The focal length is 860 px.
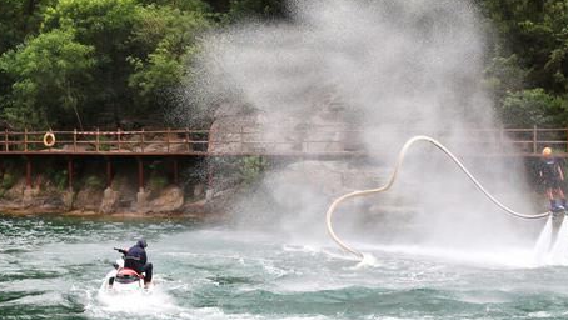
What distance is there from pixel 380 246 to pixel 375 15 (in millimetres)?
15986

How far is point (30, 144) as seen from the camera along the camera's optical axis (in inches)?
2033

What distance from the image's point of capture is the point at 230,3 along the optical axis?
5021cm

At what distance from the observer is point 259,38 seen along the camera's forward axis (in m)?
47.1

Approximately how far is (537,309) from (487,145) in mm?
18949

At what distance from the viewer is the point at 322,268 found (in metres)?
25.5

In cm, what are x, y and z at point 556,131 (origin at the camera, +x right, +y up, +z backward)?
(1211, 125, -3763)

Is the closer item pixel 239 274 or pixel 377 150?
pixel 239 274

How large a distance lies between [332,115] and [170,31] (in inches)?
515

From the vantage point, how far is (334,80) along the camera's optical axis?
4304 centimetres

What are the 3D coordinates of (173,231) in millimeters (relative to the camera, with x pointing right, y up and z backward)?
(-4656, -3031, -36358)

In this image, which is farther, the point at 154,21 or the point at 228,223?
the point at 154,21

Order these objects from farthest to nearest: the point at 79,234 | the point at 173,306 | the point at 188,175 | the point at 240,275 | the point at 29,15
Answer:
the point at 29,15, the point at 188,175, the point at 79,234, the point at 240,275, the point at 173,306

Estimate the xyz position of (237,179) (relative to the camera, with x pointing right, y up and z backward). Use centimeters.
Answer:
(-232, -96, -4259)

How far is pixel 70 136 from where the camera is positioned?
2057 inches

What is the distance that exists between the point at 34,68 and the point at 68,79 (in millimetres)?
2417

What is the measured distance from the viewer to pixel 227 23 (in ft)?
160

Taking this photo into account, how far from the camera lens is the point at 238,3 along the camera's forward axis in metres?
49.2

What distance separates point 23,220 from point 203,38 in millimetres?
14248

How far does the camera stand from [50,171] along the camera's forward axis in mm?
49870

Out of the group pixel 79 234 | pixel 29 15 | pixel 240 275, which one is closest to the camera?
pixel 240 275

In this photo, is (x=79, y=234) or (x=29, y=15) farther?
(x=29, y=15)

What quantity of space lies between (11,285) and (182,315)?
6444mm
